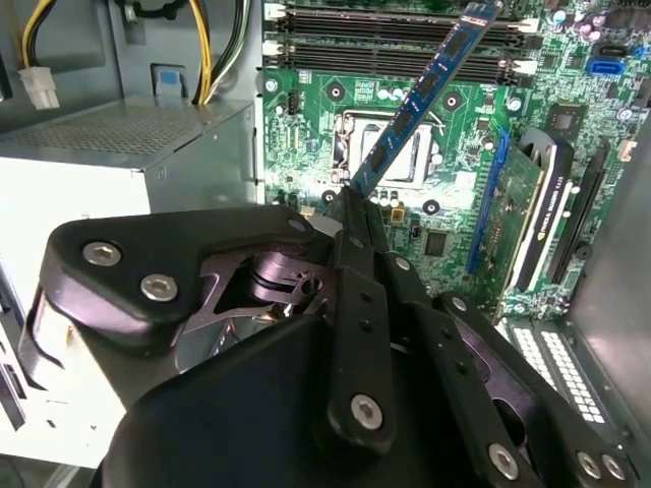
Q1. Which sits closer to the camera, the expansion card at (531, 214) or pixel (450, 205), in this frame?
A1. the expansion card at (531, 214)

Q2. From where this photo was taken, how far away is the long black sockets at (397, 60) in cm?
A2. 24.8 centimeters

Q3. Looking at this photo, would you say pixel (618, 317) is nearer to the camera than pixel (408, 420)?
A3. nope

Q4. How far is it from the long black sockets at (397, 60) over to the expansion card at (531, 214) in cm?
A4. 12.2 centimeters

Q5. In this photo, does pixel (518, 149) lie less than 20 centimeters from the point the shot was taken from?
A5. nope

